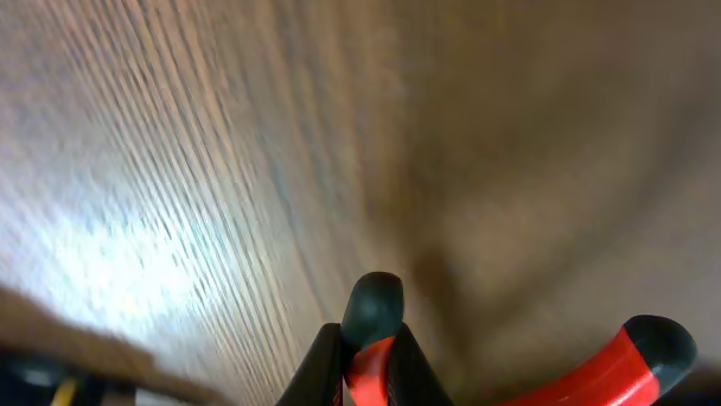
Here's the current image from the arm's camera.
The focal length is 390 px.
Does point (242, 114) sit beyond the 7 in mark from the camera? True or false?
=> false
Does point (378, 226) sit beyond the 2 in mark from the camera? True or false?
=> true
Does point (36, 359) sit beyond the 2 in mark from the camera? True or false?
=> true
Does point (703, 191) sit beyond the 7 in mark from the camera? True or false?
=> false
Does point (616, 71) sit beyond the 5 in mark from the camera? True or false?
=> false
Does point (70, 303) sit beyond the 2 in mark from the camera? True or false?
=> true
